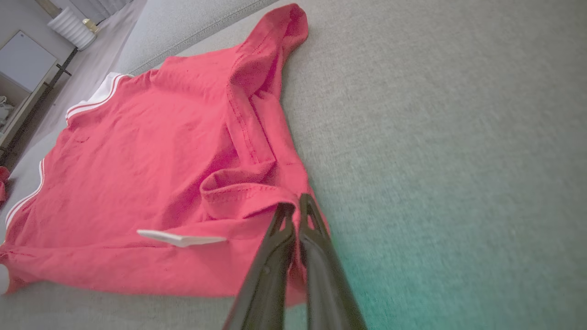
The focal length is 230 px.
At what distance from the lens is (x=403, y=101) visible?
0.521ft

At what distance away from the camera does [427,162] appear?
135 mm

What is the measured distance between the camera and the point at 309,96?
190 mm

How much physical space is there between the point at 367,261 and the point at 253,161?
0.101 m

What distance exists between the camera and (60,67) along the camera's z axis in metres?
2.112

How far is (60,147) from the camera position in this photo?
31.7cm

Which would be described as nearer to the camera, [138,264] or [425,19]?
[138,264]

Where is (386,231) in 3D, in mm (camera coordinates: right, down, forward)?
(53, 27, 128)

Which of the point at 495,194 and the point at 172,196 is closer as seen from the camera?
the point at 495,194

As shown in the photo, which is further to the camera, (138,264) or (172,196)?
(172,196)

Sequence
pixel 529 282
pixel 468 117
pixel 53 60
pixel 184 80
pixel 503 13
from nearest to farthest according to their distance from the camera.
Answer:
pixel 529 282, pixel 468 117, pixel 503 13, pixel 184 80, pixel 53 60

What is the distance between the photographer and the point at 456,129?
0.138 meters

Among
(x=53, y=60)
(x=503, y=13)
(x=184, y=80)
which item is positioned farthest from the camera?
(x=53, y=60)

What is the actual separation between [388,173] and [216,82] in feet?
0.584

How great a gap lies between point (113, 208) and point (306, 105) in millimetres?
203

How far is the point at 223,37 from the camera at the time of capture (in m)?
0.313

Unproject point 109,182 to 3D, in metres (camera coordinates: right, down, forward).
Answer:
(-0.192, -0.001, 0.231)

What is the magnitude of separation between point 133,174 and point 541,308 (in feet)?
0.994

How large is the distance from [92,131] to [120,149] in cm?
11.0

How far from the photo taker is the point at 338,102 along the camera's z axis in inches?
6.98

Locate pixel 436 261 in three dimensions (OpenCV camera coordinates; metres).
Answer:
(0.073, 0.040, 0.114)

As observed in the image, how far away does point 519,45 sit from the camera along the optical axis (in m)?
0.147

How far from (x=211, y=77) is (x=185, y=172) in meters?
0.101
